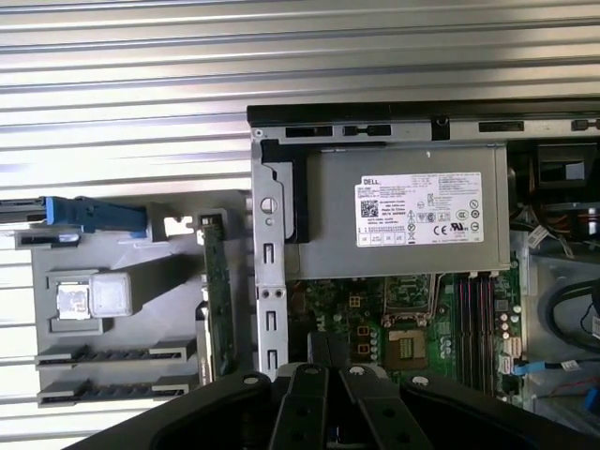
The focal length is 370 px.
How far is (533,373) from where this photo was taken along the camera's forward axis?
0.38m

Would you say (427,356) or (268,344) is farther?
(427,356)

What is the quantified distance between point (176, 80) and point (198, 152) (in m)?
0.08

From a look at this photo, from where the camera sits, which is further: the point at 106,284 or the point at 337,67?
the point at 337,67

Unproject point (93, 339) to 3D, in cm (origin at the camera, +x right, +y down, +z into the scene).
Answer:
(-21.1, 11.2, 37.2)

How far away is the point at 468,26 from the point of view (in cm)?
37.8

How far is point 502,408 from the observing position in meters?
0.09

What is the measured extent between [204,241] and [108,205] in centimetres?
7.6

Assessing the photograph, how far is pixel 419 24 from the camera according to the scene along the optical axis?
378 millimetres

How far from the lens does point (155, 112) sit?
1.236 ft

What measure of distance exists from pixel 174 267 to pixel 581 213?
391 mm

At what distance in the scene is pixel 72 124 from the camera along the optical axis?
14.82 inches

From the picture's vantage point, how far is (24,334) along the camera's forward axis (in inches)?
14.86

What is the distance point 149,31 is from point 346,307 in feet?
1.13

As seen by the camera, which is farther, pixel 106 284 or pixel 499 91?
pixel 499 91

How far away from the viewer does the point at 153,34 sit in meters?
0.38

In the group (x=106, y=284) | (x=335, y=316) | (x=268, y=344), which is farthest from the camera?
(x=335, y=316)

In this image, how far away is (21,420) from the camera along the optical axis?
37.9cm

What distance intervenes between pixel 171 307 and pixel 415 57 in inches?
14.02

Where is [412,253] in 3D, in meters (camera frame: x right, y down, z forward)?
(0.067, 0.015, 0.224)

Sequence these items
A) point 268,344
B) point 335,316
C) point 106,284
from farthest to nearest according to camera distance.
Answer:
point 335,316 > point 106,284 > point 268,344

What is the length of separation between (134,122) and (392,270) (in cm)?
30.4

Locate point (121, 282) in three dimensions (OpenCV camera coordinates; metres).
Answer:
(-0.115, 0.034, 0.235)
